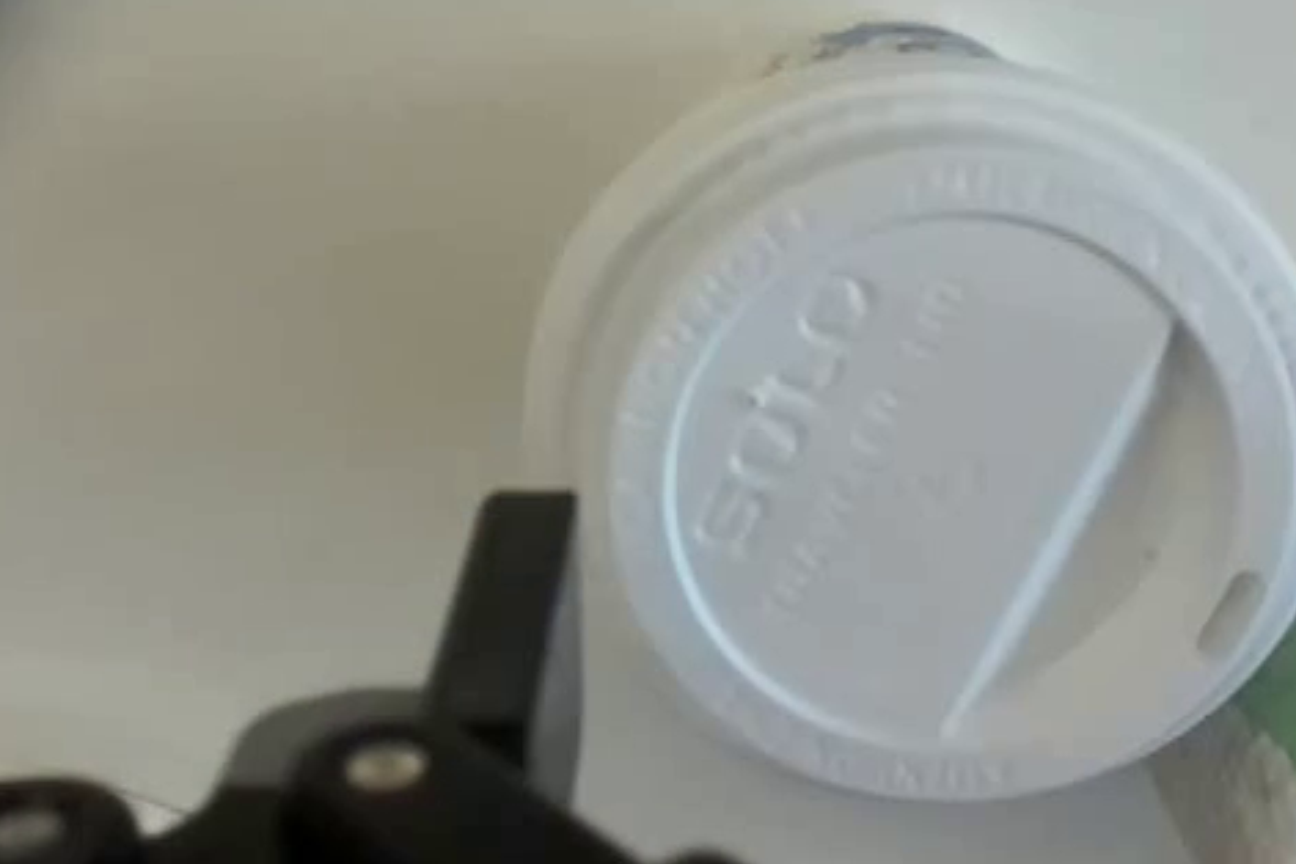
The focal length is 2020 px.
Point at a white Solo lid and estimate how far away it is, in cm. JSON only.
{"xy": [934, 400], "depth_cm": 21.8}
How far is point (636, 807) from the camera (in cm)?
38.5
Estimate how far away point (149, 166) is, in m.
0.34
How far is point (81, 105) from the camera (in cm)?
34.0
